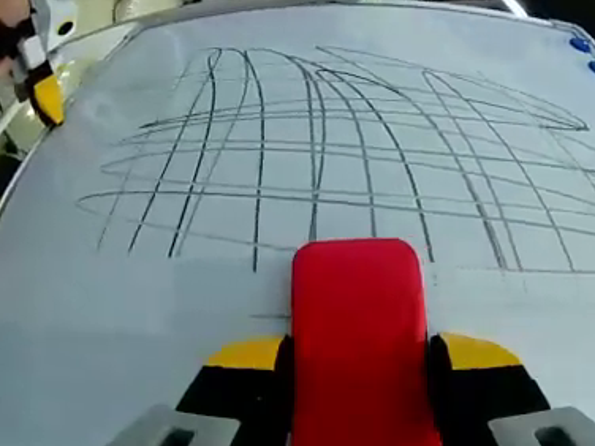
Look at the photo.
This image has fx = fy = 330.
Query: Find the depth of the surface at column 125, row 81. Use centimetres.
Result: About 28.7 cm.
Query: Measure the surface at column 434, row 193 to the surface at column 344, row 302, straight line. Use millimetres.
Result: About 77 mm apart.
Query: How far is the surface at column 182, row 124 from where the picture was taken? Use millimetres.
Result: 224 mm.
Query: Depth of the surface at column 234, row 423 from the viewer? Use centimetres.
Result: It's 7.0 cm away.
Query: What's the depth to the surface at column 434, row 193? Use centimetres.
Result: It's roughly 16.0 cm from the lens.
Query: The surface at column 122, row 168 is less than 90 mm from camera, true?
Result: no
